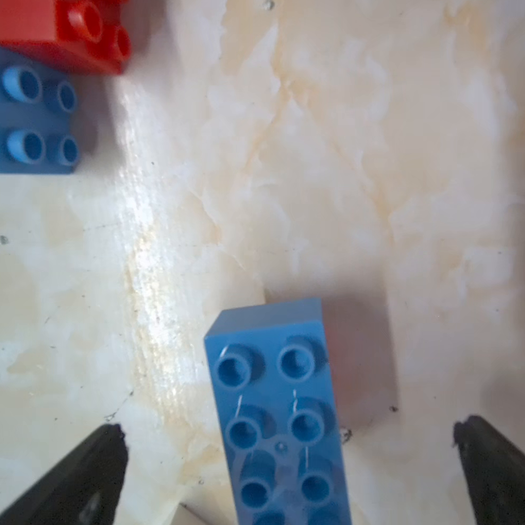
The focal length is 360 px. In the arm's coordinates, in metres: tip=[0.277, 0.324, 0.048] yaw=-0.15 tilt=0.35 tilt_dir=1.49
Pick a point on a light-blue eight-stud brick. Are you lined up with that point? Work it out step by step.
Light-blue eight-stud brick: pixel (276, 462)
Going straight down, the gripper lands at: (294, 444)
Error right in the picture ≈ -0.005 m
Error up in the picture ≈ -0.005 m
Picture right, in the arm's axes = (cos(yaw), sin(yaw)) = (cos(-0.15), sin(-0.15)) = (0.989, -0.149)
Picture up, in the arm's axes = (-sin(yaw), cos(yaw)) = (0.149, 0.989)
Move = error right × picture right + error up × picture up = -0.005 × (0.989, -0.149) + (-0.005) × (0.149, 0.989) = (-0.006, -0.004) m
New position = tip + move = (0.277, 0.324) + (-0.006, -0.004) = (0.271, 0.320) m
Length of the move = √((-0.006)² + (-0.004)²) = 0.007 m
Lined up (within 0.02 m)? 0.007 < 0.02, so yes
